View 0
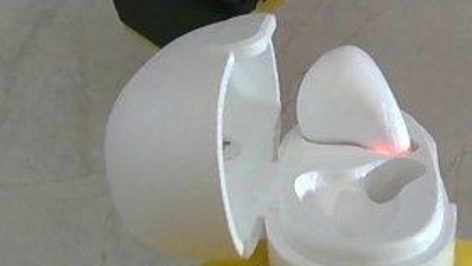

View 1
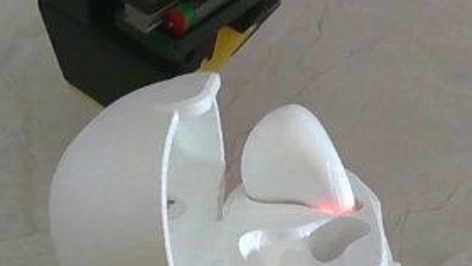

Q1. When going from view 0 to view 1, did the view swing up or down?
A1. Up

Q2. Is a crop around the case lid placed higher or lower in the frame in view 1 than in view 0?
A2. Lower

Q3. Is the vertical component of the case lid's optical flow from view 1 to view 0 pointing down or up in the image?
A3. Up

